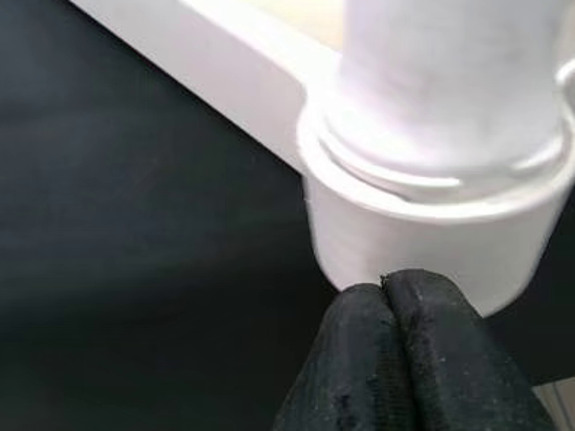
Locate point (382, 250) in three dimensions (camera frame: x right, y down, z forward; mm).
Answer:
(17, 6, 104)

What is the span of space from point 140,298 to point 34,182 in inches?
2.73

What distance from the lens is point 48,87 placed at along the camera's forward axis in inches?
10.53

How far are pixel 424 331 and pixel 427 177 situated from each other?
3.0 cm

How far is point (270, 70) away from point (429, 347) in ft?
0.353

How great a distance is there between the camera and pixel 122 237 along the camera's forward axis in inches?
8.03

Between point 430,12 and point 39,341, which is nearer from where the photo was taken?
point 430,12

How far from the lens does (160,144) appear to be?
0.766ft

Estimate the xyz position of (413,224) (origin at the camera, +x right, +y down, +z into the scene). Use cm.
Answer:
(2.1, 0.1, 9.5)

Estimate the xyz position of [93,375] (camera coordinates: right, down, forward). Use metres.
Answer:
(-0.067, 0.056, 0.212)

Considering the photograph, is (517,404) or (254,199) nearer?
(517,404)

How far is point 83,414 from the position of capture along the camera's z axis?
22.7 centimetres

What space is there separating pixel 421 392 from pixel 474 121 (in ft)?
0.150

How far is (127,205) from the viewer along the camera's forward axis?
21.4 cm

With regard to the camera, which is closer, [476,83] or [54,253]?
[476,83]

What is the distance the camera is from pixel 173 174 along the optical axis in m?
0.221

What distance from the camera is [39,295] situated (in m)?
0.194

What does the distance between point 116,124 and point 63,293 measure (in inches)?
3.18

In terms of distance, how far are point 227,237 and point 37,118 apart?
11.1cm

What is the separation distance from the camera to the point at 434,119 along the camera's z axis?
92mm

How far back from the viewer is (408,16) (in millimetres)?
88

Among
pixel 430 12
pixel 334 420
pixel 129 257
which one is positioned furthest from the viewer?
pixel 129 257

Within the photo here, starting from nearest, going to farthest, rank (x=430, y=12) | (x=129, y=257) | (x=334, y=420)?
1. (x=334, y=420)
2. (x=430, y=12)
3. (x=129, y=257)
